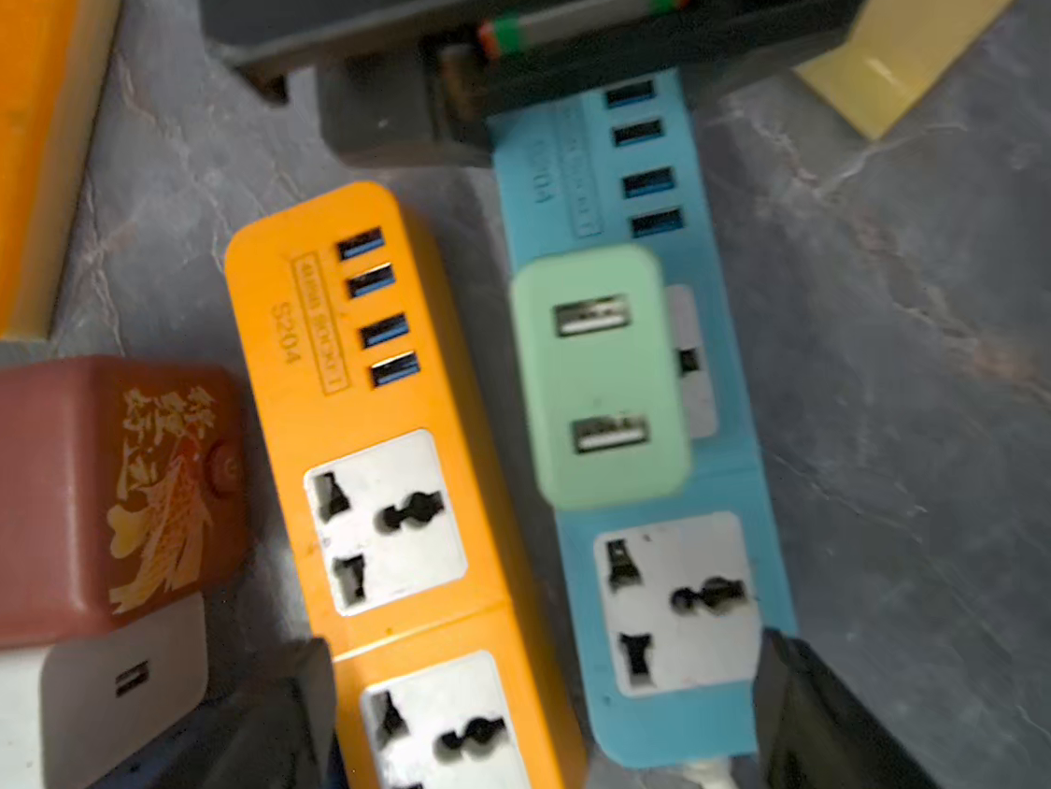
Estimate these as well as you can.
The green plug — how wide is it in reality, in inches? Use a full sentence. To grasp the green plug, the gripper must open about 1.0 inches.
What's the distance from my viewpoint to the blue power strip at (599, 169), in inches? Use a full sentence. The camera is separated from the blue power strip at (599, 169) by 5.7 inches.
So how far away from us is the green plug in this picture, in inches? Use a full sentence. The depth of the green plug is 4.0 inches.
